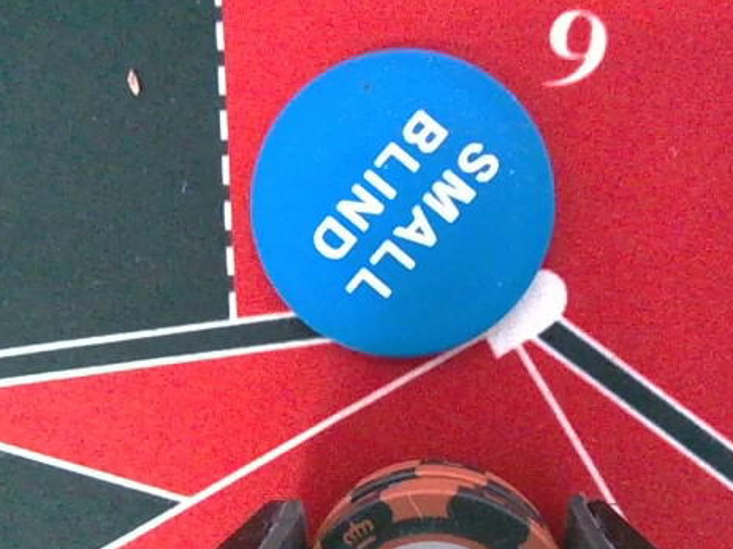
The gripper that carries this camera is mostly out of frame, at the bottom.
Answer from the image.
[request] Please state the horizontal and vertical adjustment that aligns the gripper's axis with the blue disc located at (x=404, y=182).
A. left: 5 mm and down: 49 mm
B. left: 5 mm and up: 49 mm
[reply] B. left: 5 mm and up: 49 mm
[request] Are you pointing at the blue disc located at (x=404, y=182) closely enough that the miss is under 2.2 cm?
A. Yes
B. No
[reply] B. No
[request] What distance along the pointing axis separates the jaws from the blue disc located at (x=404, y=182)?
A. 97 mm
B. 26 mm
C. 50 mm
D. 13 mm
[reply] B. 26 mm
